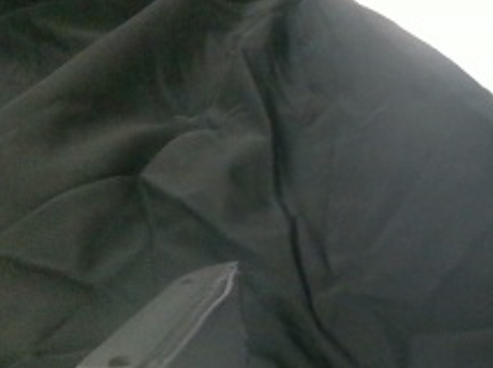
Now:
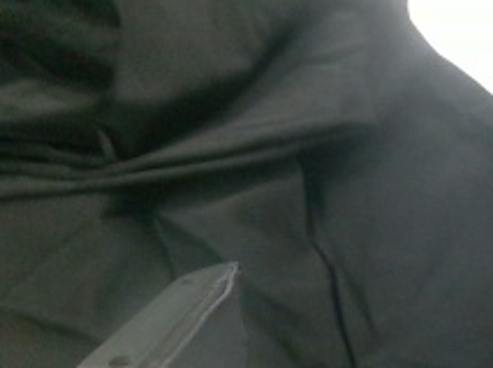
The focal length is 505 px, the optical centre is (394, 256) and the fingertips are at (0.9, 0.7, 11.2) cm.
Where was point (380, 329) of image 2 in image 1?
[335, 268]
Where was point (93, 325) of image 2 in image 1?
[77, 269]
